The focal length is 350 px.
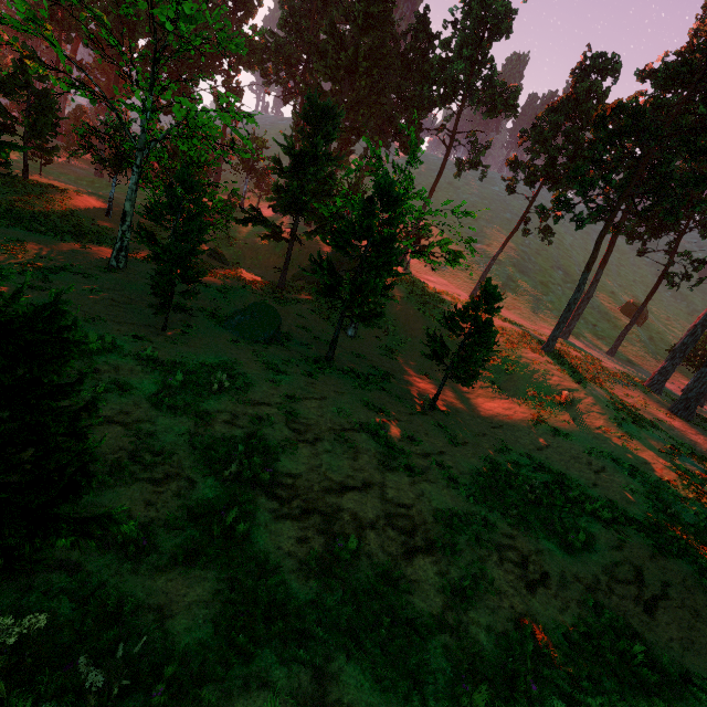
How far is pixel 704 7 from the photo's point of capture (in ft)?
66.8

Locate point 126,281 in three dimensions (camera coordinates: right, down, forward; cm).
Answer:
(-1144, -365, 1781)

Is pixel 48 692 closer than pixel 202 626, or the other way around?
pixel 48 692

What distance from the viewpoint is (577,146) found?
3338 centimetres

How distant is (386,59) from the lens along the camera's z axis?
126 ft

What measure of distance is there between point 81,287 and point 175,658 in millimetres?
16017

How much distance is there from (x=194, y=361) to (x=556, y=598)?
40.9ft

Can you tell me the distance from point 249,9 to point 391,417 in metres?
56.6

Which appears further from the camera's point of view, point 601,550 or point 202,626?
point 601,550

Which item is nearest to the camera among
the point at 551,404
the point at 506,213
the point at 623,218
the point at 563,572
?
the point at 563,572

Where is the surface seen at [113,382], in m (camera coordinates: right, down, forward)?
(-6.70, 0.82, 9.86)

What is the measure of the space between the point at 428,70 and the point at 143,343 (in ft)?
139

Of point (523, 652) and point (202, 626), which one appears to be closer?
point (202, 626)

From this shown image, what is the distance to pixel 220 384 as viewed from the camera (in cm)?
1166

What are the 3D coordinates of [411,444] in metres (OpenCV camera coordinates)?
(2.05, 3.21, 12.47)

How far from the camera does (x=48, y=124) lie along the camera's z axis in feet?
83.7

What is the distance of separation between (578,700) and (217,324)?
54.7 ft

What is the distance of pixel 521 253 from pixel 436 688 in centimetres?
6397

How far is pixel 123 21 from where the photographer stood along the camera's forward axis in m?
38.4

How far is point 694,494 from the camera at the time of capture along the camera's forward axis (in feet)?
44.6

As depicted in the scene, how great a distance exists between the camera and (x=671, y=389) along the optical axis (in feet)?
109

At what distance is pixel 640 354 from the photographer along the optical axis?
43.7 meters

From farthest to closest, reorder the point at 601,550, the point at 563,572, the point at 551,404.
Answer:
the point at 551,404, the point at 601,550, the point at 563,572
